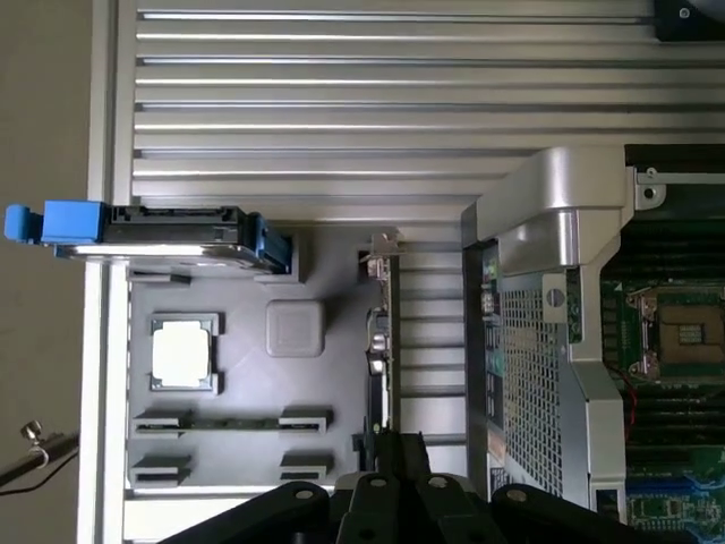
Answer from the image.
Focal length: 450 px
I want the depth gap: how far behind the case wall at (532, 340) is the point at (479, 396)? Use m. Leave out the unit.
0.092
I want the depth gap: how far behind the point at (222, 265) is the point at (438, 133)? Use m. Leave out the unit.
0.114
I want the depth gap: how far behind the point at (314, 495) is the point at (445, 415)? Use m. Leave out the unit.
0.266
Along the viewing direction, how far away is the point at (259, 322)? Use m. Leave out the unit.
0.362
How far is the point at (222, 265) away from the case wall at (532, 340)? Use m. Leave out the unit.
0.188
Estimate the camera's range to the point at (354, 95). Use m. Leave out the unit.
0.382
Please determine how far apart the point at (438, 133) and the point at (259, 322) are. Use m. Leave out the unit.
0.219
